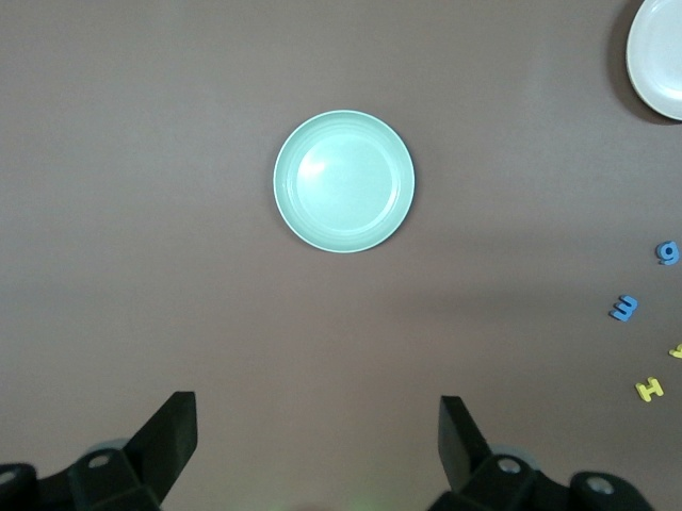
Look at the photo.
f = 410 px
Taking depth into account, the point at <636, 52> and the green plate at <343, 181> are 43 cm apart.
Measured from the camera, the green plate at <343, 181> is 60 cm away.
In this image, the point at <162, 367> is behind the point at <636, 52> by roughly 11 cm.
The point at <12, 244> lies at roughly 64 cm from the camera.
